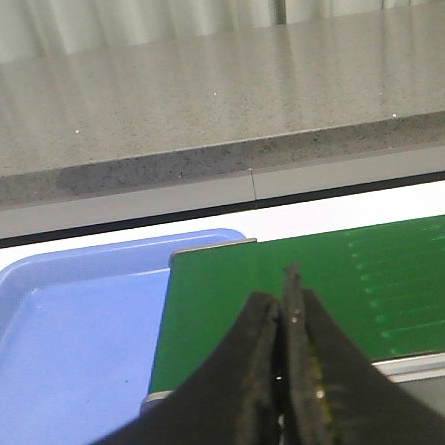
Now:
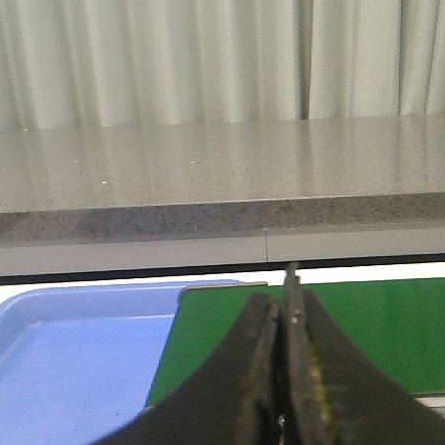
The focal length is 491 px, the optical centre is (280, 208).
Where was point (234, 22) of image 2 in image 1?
out of view
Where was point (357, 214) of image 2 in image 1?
[343, 144]
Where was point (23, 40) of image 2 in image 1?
out of view
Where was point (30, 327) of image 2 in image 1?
[28, 296]
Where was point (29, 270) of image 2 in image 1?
[17, 232]
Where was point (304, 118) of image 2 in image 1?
[282, 21]
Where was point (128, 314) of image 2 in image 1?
[123, 273]
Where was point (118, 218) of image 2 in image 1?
[97, 173]
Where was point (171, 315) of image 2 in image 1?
[166, 273]
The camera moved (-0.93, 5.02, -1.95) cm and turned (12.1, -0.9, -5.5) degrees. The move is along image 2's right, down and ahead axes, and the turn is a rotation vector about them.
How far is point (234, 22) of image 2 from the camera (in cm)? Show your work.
Match in image 1: out of view, so can't triangulate
Depth by eye ≈ 109.3 cm
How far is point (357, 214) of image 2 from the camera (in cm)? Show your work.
Match in image 1: (343, 144)
Lens distortion: small
Without the rotation = (343, 144) rotated by (-12.1, 0.9, 5.5) degrees = (351, 255)
Shift in y = 255 − 214 = 41 px
Pixels from centre = 255 − 208 = 47 px
Depth = (focal length × move down − pixels from centre × move ahead) / shift = (491 × 5.02 − 47 × (-1.95)) / 41 = (2464.82 − (-91.65)) / 41 = 2556.47 / 41 = 62.4 cm
